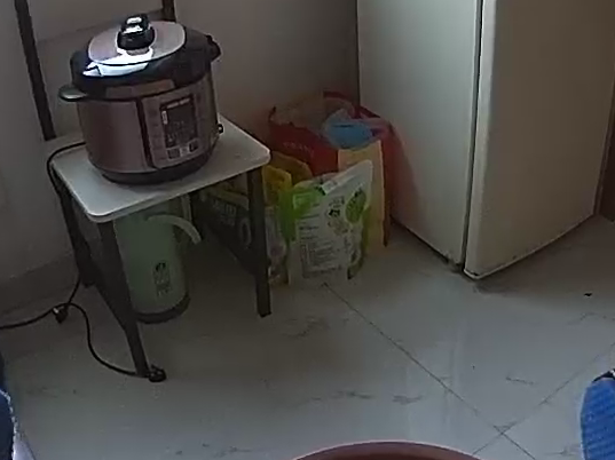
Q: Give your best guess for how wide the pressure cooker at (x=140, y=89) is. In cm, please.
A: I'd estimate 29 centimeters.
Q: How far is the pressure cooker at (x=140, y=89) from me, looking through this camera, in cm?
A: 122 centimeters.
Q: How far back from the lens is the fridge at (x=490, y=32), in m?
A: Looks like 1.34 meters.
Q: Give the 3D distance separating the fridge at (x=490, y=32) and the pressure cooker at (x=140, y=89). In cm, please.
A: Straight line: 69 centimeters.
